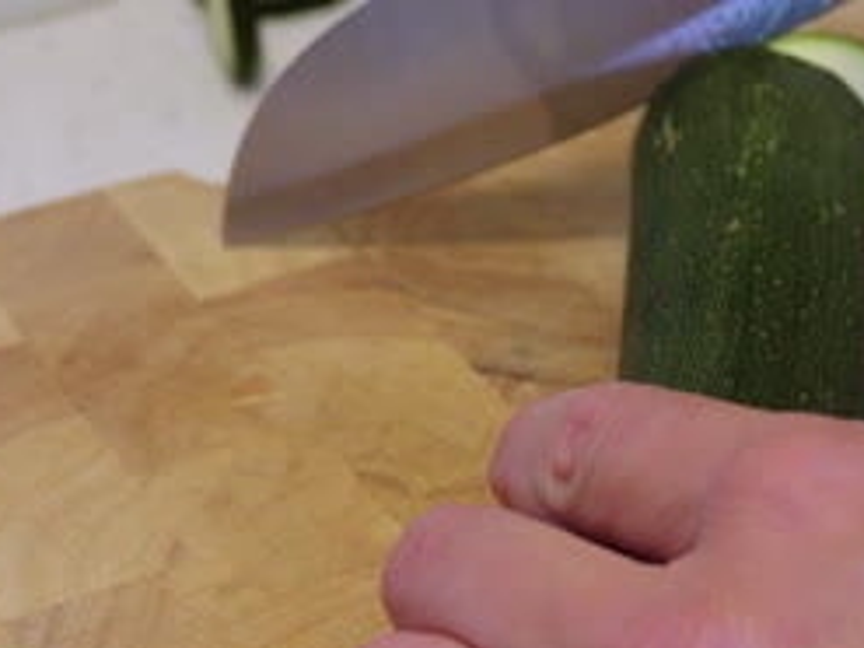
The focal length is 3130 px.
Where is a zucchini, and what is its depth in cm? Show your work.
Position in the image: (764, 239)
Endpoints: (739, 50), (785, 408)
Apparent span = √((785 - 739)² + (408 - 50)²) = 361 px
Real span ≈ 6.5 cm
Depth = focal length × real span / apparent span = 3130 × 6.5 / 361 = 56.4 cm
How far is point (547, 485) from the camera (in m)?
0.465
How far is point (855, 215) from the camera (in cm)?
58.1
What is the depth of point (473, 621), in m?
0.445
